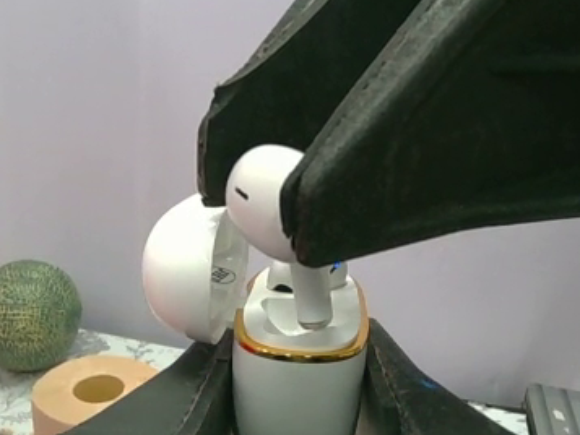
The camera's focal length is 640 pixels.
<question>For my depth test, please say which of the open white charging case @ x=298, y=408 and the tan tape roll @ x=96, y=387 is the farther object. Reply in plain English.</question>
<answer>Out of the open white charging case @ x=298, y=408 and the tan tape roll @ x=96, y=387, the one further from the camera is the tan tape roll.</answer>
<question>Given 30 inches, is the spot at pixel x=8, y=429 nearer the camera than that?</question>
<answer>yes</answer>
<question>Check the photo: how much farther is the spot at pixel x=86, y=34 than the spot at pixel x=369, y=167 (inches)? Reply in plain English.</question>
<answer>In this image, the spot at pixel x=86, y=34 is behind the spot at pixel x=369, y=167 by roughly 26.1 inches.</answer>
